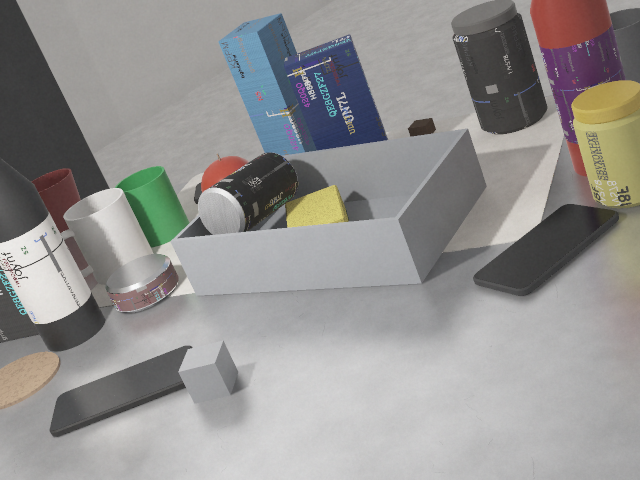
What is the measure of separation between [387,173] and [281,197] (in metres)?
0.13

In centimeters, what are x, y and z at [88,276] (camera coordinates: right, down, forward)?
(-31.3, 4.9, 137.0)

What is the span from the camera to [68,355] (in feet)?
3.85

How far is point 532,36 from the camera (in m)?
3.70

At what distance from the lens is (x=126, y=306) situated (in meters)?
1.20

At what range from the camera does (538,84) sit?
4.154ft

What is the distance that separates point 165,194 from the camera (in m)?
1.36

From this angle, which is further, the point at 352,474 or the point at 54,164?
the point at 54,164

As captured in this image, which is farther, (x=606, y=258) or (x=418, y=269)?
(x=418, y=269)

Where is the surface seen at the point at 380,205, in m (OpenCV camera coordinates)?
(0.073, -0.041, 1.218)

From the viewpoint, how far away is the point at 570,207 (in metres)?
1.03

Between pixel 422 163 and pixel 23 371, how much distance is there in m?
0.52

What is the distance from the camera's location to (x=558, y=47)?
103.1cm

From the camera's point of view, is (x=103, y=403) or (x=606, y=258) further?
(x=103, y=403)

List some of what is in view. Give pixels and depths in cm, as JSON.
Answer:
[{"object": "cube", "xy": [208, 372], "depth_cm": 95.6}, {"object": "can", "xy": [248, 195], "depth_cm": 114.9}]

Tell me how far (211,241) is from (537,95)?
1.486 ft

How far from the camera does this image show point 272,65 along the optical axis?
4.265ft

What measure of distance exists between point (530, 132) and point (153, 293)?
0.50 metres
